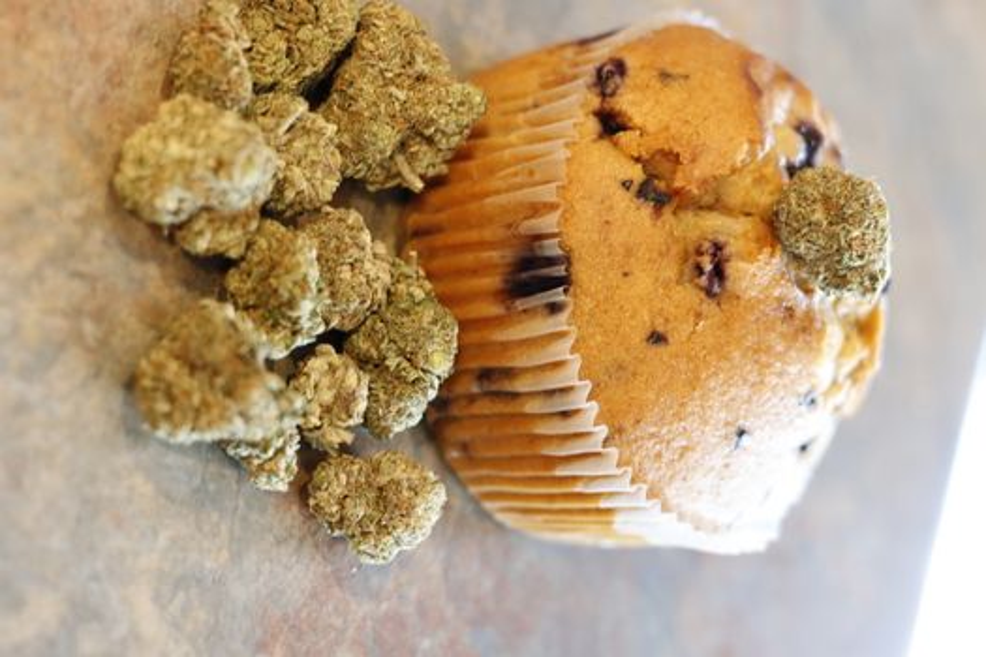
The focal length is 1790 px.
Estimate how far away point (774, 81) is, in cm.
26.5
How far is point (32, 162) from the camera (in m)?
0.223
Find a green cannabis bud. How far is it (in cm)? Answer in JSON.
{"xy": [404, 351], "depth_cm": 25.2}
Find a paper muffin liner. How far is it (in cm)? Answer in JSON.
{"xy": [526, 320], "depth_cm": 25.5}
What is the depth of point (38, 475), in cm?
22.3
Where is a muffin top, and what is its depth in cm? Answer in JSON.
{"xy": [707, 276], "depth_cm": 25.1}
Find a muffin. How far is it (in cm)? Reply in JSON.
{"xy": [650, 290], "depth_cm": 25.1}
